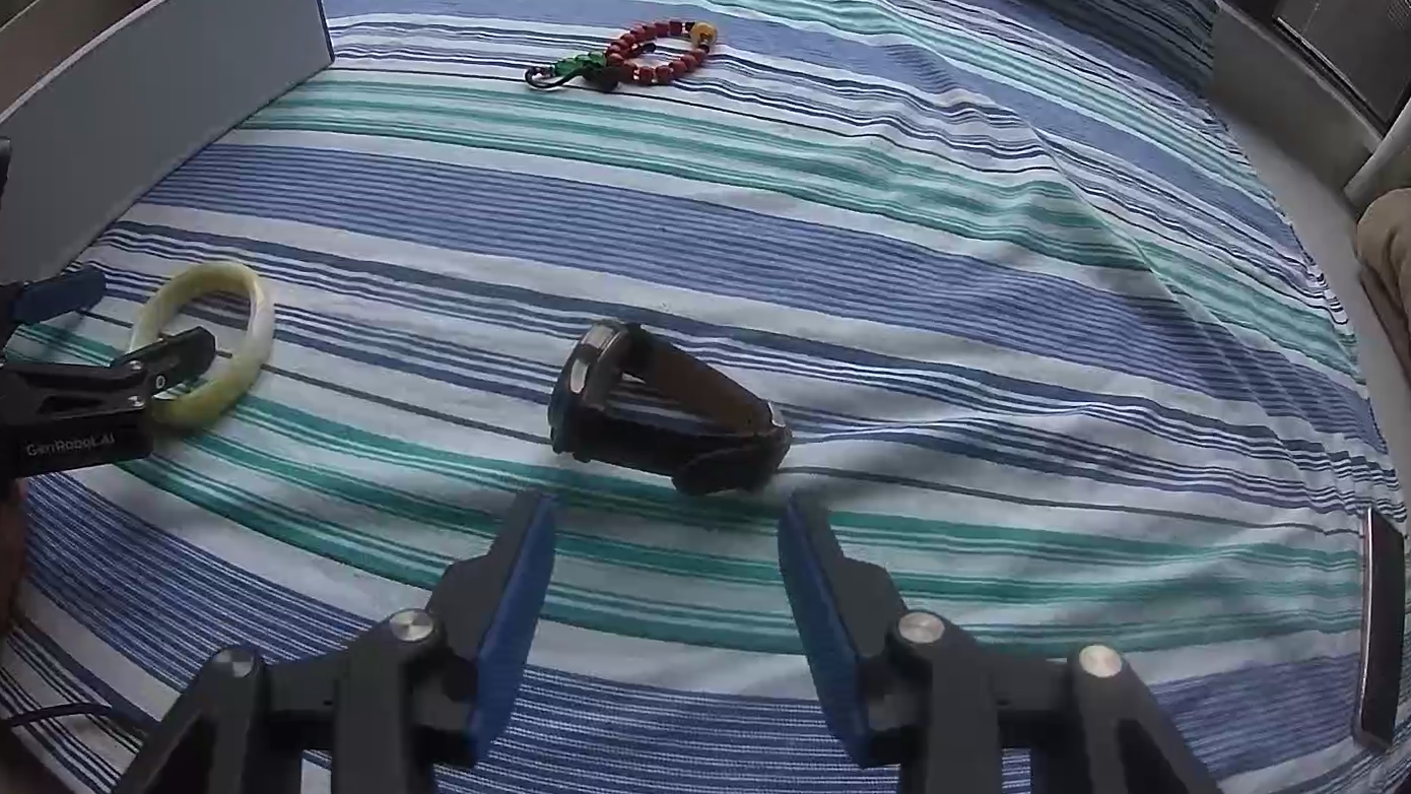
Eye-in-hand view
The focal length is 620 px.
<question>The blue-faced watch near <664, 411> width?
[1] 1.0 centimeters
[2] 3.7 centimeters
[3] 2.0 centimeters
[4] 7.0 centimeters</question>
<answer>[2] 3.7 centimeters</answer>
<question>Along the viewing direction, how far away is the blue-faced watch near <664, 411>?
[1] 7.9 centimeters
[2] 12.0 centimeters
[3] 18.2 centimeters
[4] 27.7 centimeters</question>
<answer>[3] 18.2 centimeters</answer>
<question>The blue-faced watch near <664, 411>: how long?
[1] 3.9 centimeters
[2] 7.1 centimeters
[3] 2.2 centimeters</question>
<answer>[2] 7.1 centimeters</answer>
